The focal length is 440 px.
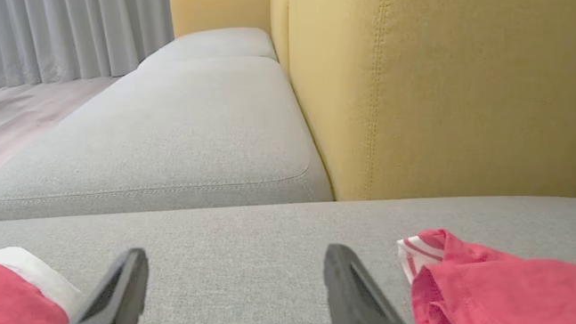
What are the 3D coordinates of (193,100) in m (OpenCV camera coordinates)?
(-0.197, -0.128, 0.920)

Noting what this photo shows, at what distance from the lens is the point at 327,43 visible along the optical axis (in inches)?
29.10

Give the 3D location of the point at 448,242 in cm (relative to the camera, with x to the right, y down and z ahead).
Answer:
(9.7, 5.0, 27.8)

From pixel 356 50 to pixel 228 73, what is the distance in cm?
69.6

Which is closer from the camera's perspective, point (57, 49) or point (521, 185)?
point (521, 185)

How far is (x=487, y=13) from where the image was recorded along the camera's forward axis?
1.650 ft

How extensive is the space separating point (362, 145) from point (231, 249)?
0.932 ft

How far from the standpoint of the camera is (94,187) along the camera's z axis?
601mm

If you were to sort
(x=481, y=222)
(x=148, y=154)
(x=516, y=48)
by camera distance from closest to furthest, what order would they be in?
(x=481, y=222) → (x=516, y=48) → (x=148, y=154)

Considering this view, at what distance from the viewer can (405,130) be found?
0.548m

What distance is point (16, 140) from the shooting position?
2078 millimetres

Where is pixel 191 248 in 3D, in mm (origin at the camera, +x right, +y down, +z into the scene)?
(-79, 72, 352)

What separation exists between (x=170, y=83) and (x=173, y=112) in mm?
310

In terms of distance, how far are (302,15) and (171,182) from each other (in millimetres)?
656

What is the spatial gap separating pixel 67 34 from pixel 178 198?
11.852 ft

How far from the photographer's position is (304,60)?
3.423ft

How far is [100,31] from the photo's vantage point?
11.892 feet

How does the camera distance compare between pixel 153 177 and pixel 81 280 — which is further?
pixel 153 177

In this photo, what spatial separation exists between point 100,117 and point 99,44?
3.174 meters

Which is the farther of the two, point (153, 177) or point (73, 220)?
point (153, 177)

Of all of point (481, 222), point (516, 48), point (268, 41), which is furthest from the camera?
point (268, 41)

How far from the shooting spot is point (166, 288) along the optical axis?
11.71 inches

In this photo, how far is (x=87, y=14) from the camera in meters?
3.554
